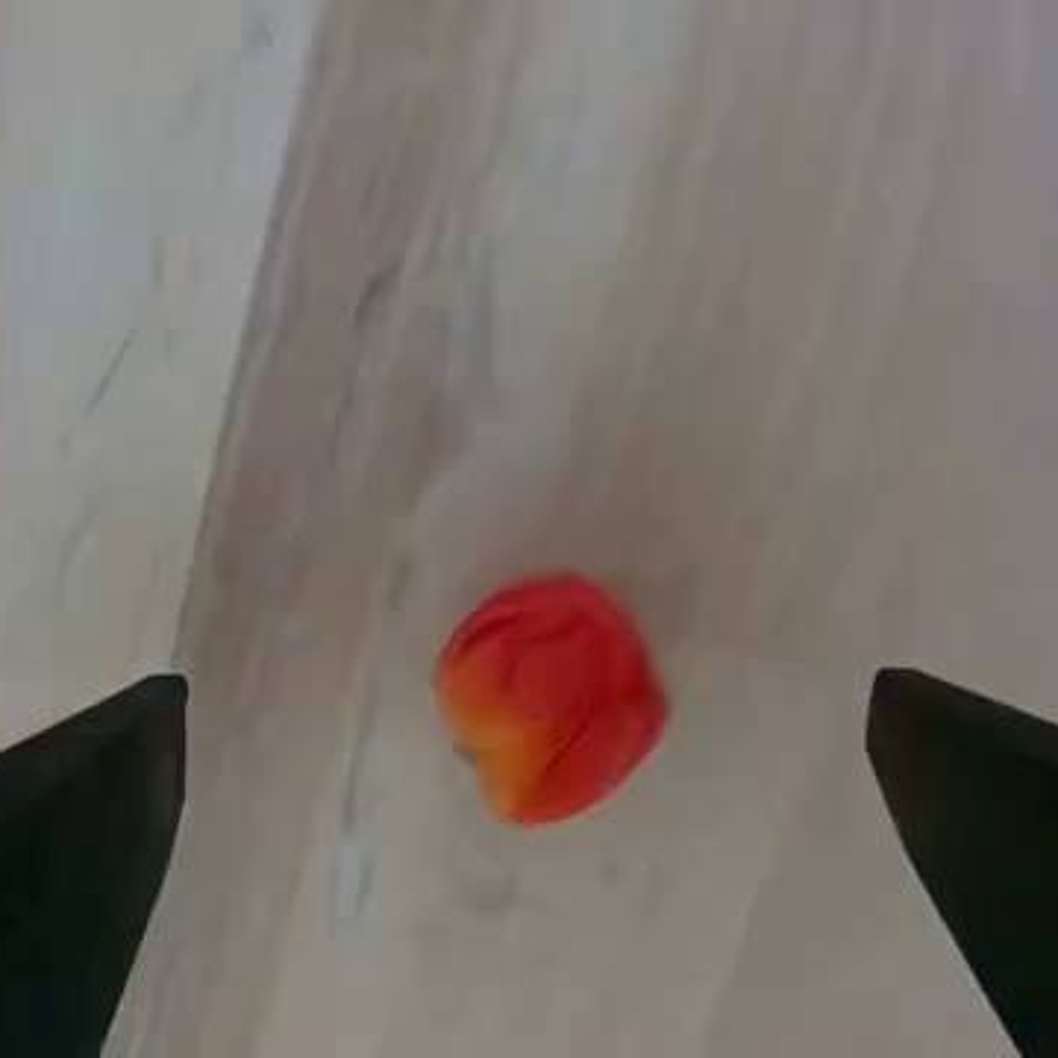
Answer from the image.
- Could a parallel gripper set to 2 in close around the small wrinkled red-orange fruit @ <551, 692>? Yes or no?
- Yes.
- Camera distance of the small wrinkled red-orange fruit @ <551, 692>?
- 4.4 in.
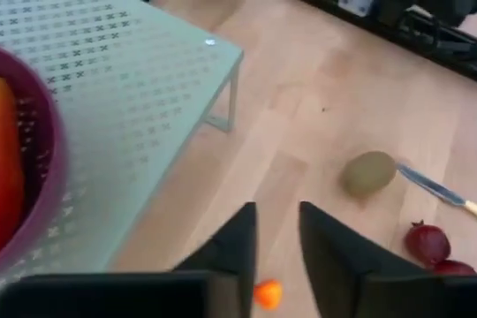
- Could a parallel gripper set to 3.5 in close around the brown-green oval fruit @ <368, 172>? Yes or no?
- Yes.
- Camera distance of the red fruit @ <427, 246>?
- 13.4 in.
